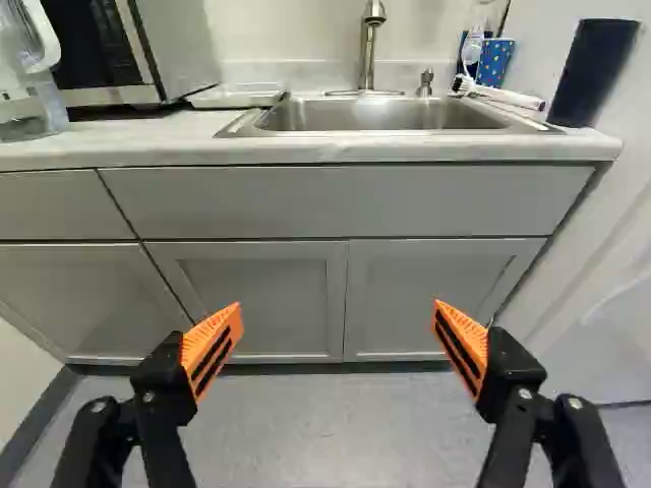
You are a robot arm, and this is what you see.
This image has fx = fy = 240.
[request] Along the viewing direction, how far away is the sink at column 375, row 117 in cm?
[reply] 78.7
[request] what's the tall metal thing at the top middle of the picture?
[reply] a faucet
[request] From this photo, how wide is the blue dotted cup at column 494, row 63 in cm?
[reply] 7.7
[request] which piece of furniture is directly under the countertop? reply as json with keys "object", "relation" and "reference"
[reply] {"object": "grey cabinets", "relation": "under", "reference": "countertop"}
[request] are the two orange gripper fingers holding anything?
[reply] no, there's nothing between them.
